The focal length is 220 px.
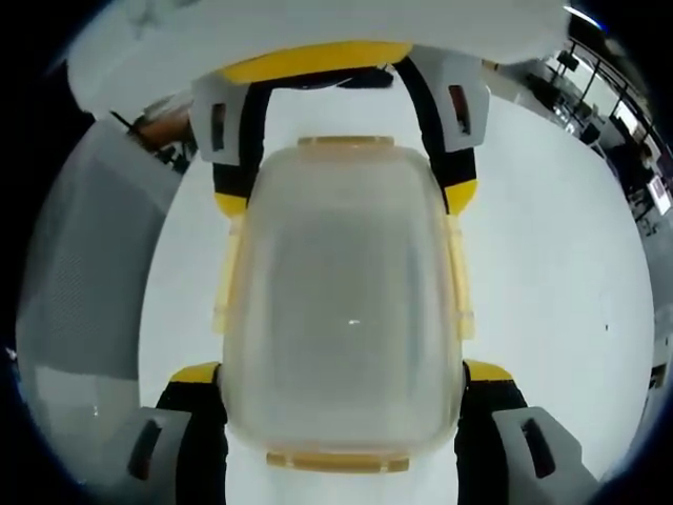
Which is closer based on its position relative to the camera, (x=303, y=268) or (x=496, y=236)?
(x=303, y=268)

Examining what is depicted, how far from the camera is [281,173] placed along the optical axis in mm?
137

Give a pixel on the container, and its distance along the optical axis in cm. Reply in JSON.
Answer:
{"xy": [342, 305], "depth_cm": 12.4}

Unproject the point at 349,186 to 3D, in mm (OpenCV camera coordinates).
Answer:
(6, -48, 144)

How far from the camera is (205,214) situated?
7.92 inches

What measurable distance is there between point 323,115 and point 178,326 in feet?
0.986

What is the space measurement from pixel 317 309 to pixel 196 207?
0.189m

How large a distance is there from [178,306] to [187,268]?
0.038 metres

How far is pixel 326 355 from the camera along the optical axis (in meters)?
0.112

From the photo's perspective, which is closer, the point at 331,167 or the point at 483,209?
the point at 331,167

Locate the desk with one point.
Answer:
(557,273)

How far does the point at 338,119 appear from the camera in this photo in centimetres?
24.8

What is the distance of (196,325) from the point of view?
159 millimetres

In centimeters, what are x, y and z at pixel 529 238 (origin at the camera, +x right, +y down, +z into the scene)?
(20.6, -2.2, 17.7)

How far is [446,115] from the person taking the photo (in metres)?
0.065

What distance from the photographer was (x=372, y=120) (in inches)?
9.65

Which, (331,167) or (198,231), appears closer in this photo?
(331,167)

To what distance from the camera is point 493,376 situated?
0.070 m

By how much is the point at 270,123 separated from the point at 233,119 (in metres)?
0.228

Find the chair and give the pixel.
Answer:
[85,305]
